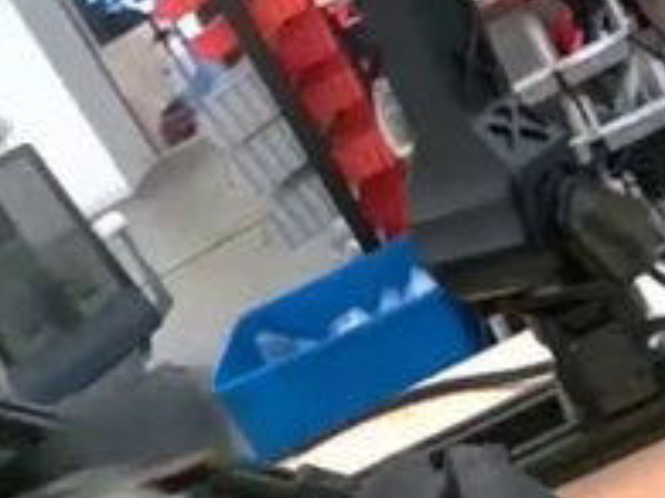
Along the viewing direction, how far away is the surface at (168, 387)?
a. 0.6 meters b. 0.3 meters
b. 0.3 meters

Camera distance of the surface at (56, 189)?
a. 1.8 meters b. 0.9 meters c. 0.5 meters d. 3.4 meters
d. 3.4 meters

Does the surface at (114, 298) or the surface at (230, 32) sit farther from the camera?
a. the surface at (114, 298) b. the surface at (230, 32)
a. the surface at (114, 298)

